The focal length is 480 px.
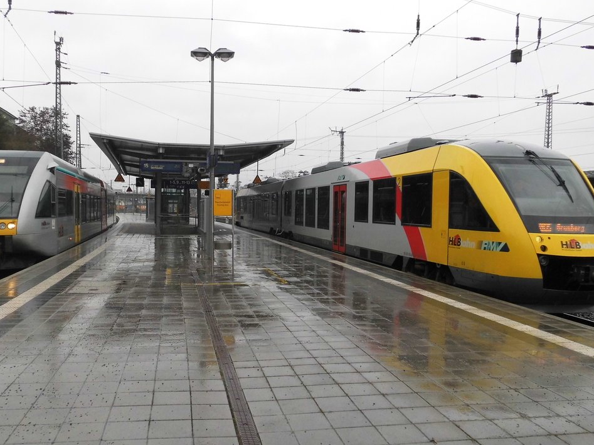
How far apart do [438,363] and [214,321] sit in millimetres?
2983

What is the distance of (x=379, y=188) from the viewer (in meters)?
13.0

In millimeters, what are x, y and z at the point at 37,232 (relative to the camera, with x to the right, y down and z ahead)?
(-6662, 267, 12012)

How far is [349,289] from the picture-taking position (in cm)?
918

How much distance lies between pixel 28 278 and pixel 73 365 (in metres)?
5.95

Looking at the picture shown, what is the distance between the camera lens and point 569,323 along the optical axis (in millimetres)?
6890

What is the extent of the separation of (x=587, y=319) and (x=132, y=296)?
8.11 meters

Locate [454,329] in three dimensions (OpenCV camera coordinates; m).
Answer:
(2.02, 1.38, 6.39)

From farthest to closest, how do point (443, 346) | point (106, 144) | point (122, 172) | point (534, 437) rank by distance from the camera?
point (122, 172), point (106, 144), point (443, 346), point (534, 437)

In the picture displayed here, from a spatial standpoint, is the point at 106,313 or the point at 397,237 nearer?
the point at 106,313

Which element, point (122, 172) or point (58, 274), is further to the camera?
point (122, 172)

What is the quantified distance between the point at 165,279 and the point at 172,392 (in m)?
6.08

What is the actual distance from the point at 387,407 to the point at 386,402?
0.09 metres

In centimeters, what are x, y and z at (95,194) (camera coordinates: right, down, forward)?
(-957, -132, 2237)

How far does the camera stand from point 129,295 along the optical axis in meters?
8.17

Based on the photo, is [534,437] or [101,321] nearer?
[534,437]

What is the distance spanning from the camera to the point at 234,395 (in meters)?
4.08

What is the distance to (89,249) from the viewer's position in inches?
614

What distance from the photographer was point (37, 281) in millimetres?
9255

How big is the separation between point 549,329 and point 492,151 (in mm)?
3727

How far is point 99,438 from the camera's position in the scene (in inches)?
128

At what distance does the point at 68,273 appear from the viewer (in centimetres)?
1038

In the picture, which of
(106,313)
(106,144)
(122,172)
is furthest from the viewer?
(122,172)
